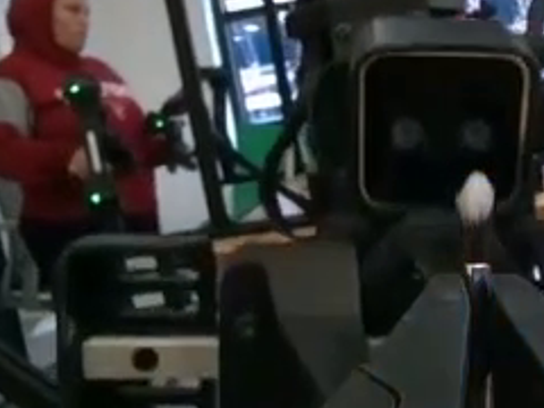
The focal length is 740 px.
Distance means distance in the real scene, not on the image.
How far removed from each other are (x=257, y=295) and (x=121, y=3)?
418.0 centimetres

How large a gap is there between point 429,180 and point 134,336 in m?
0.085

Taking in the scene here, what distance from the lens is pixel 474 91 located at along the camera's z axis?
0.611 feet

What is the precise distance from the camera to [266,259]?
0.166 meters

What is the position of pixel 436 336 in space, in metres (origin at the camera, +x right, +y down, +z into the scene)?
(0.019, 0.015, 0.082)

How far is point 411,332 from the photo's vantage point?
0.083 metres

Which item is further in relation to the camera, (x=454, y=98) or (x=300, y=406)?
(x=454, y=98)

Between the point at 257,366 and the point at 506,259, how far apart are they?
6.9 cm

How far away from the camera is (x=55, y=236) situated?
191.5 cm

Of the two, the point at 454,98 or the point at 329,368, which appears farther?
the point at 454,98

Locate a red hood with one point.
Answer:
(39,10)

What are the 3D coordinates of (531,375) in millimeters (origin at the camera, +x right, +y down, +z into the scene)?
(28, 19, 77)

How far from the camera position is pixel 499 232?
18.9 centimetres

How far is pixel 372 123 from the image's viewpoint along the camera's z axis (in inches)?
7.58

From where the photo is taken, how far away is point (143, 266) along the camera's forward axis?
18.8 cm

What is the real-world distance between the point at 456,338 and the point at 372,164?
0.120 meters

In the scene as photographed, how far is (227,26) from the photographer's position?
4247 mm
